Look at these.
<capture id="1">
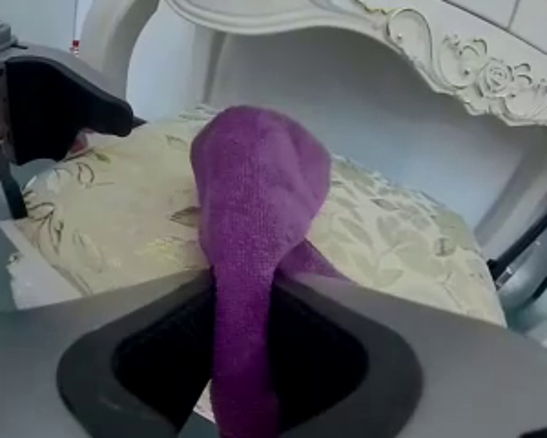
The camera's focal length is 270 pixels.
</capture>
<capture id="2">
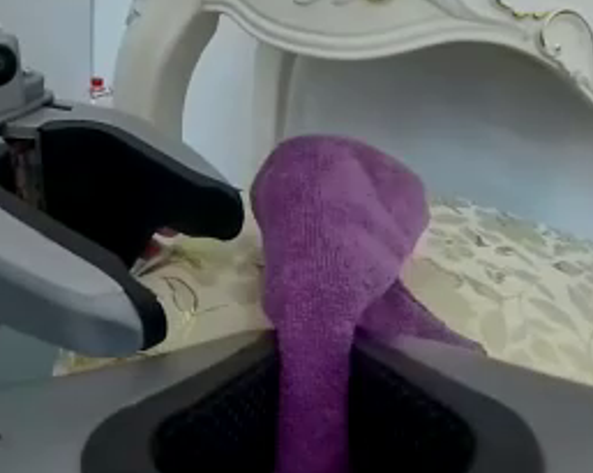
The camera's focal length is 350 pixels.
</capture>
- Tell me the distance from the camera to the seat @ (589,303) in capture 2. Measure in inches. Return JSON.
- {"answer_in": 6.6}
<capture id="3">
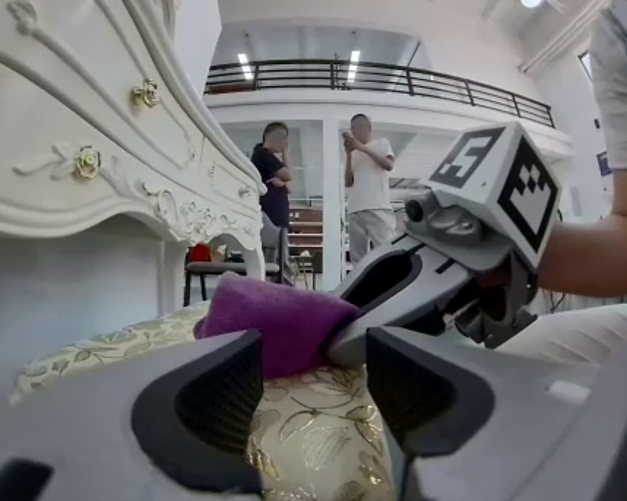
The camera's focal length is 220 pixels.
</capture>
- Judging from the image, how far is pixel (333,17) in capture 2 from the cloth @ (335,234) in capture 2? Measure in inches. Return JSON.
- {"answer_in": 7.3}
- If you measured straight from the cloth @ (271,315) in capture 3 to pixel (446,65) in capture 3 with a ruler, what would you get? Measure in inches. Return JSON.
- {"answer_in": 202.0}
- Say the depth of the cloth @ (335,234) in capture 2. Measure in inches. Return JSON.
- {"answer_in": 4.4}
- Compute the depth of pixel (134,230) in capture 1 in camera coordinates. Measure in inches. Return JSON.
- {"answer_in": 5.3}
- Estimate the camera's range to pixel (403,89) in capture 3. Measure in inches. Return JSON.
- {"answer_in": 118.4}
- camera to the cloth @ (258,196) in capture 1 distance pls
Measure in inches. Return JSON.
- {"answer_in": 4.3}
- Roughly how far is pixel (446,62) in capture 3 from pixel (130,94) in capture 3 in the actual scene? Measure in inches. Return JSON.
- {"answer_in": 201.3}
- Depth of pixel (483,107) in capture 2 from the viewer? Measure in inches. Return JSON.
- {"answer_in": 23.2}
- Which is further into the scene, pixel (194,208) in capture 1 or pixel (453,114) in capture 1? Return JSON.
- {"answer": "pixel (453,114) in capture 1"}
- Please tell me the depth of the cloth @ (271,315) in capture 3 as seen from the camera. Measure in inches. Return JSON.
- {"answer_in": 4.8}
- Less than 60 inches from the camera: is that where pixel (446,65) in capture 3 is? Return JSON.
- {"answer": false}
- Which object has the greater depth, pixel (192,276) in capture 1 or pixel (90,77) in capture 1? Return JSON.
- {"answer": "pixel (90,77) in capture 1"}
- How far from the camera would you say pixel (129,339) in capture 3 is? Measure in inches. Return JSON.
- {"answer_in": 6.2}
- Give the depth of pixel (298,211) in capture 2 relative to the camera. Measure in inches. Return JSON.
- {"answer_in": 4.6}
